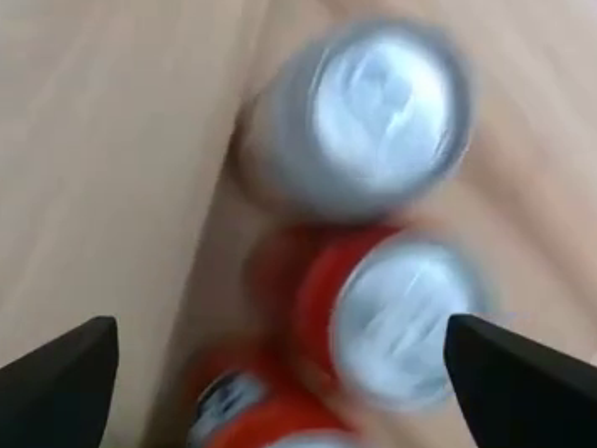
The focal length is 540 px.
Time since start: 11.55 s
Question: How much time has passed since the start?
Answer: 11.55 s

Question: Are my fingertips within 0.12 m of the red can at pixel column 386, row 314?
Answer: Yes

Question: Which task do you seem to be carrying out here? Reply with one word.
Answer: Grasping

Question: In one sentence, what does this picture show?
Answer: It is a blurry close-up of a silver-grey can and red and orange-red cans near a pale, wood-like surface, with two dark gripper fingers at the lower edges.

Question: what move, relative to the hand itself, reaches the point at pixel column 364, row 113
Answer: Right: 0.028 m; up: 0.034 m; forward: 0.073 m

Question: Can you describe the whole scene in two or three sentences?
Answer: Several drink cans sit in a row beside a pale tan surface, one silver-grey at the top and red or orange-red ones below it. Your two dark gripper fingers reach in from the lower left and lower right. The whole image is soft and blurred.

